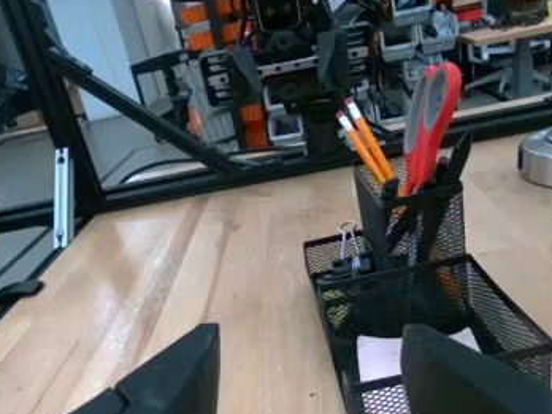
> Robot: what's my move to the red-handled scissors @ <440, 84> in my own frame, on all axes? Use inches. Just the number. Positive means right and down and forward.
[4.4, -1.7, 10.8]
> Does the organizer @ <443, 294> appear on the left or right relative to the tool tip?
right
> gripper pushed 4 inches where it points... still short of the organizer @ <443, 294>? Write 1 for yes and 0 for no.
1
